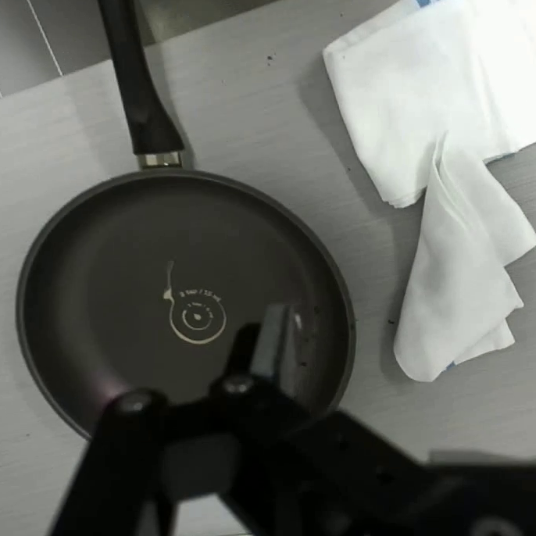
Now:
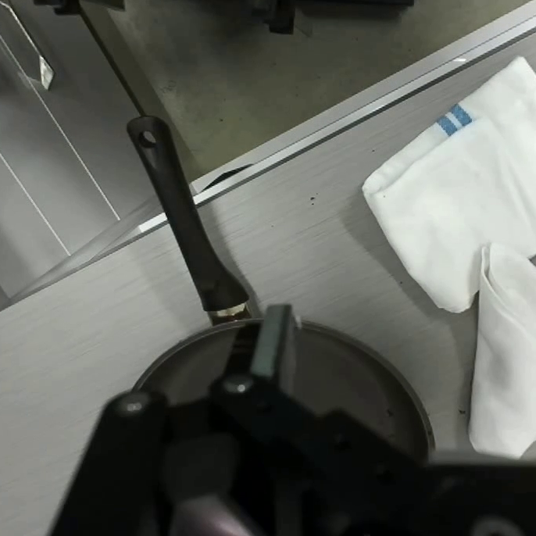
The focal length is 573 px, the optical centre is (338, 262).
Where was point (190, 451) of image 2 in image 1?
on the gripper
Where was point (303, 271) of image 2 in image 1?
[248, 138]
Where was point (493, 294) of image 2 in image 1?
[441, 188]
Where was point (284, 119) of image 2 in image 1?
hidden
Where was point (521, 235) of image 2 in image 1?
[480, 134]
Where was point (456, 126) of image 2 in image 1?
out of view
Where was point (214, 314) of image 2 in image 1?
[143, 159]
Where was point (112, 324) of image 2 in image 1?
[35, 163]
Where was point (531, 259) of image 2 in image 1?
[486, 164]
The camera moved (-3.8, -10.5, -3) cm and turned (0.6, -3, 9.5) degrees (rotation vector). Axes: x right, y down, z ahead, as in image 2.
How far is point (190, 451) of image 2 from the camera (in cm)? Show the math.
Same point in image 1: it moves with the camera, so can't triangulate
Depth by eye ≈ 11.2 cm
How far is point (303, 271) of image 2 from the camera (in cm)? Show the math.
Same point in image 1: (248, 138)
Lens distortion: small
With the camera's turn undone = (248, 138) rotated by (-0.6, 3, -9.5) degrees = (260, 159)
Parallax in y = 159 - 271 = -112 px
Pixels from centre = 159 - 262 = -103 px
Depth = (focal length * move down - pixels from centre * move ahead) / parallax = (573 * (-10.5) - (-103) * (-3)) / (-112) = (-6016.5 - 309) / (-112) = -6325.5 / (-112) = 56.5 cm
